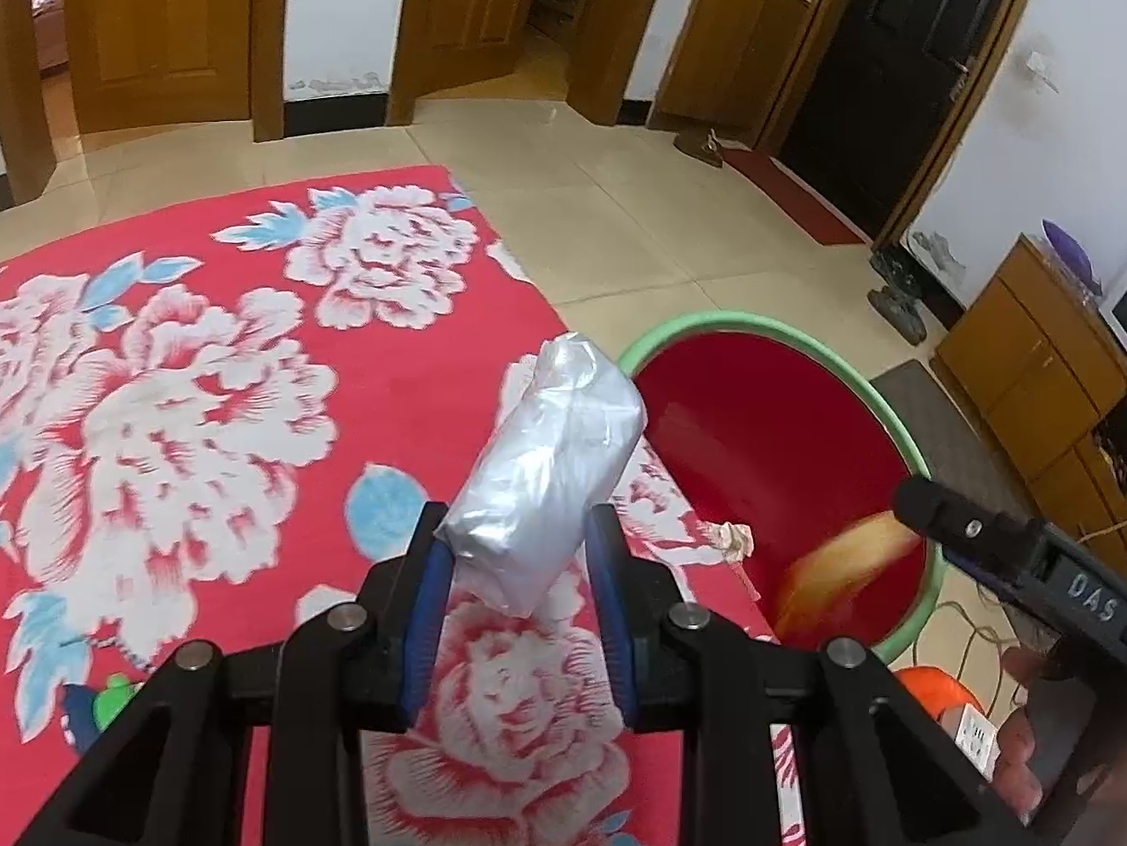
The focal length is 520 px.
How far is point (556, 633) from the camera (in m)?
0.165
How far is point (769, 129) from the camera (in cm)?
224.7
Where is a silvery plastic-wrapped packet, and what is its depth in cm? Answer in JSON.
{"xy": [557, 457], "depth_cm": 12.0}
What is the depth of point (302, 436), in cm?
19.2
